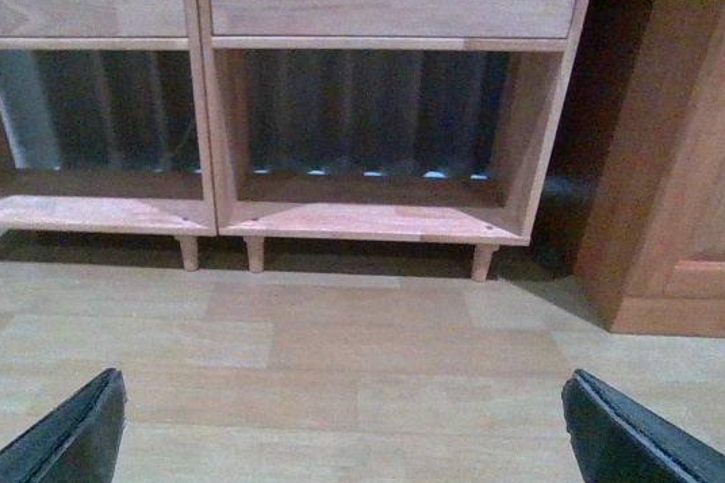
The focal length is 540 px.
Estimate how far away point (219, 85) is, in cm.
91.2
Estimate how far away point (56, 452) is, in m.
0.077
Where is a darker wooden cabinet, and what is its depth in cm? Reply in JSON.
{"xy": [662, 142], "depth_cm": 80.0}
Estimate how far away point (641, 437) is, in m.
0.080
